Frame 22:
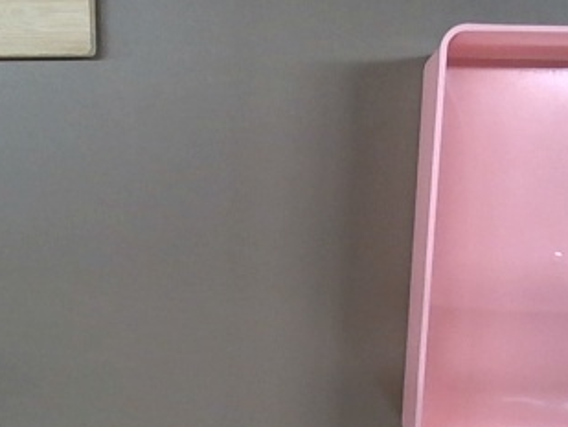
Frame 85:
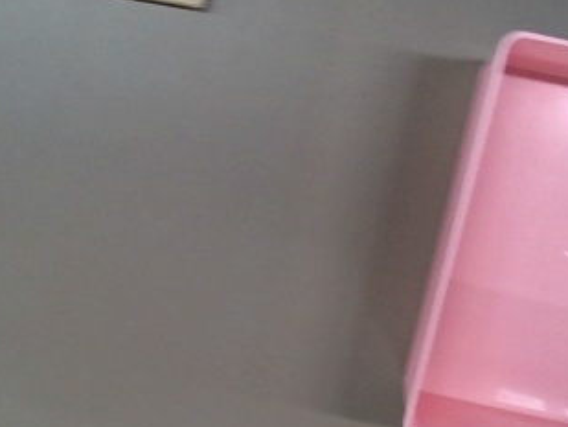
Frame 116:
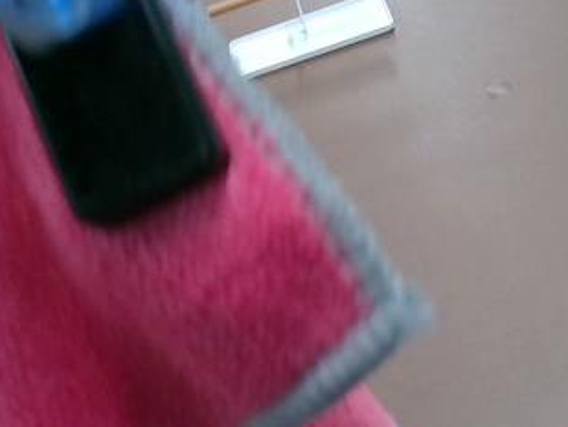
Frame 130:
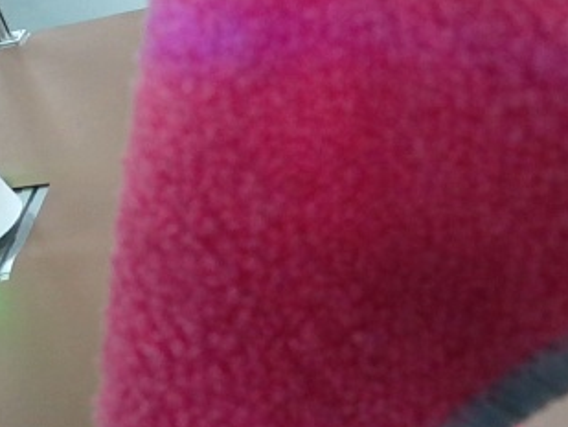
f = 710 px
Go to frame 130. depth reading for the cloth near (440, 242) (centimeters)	7.0
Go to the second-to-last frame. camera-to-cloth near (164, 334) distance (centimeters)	11.3
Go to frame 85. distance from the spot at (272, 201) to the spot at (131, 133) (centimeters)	14.2
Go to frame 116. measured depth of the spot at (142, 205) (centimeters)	11.1
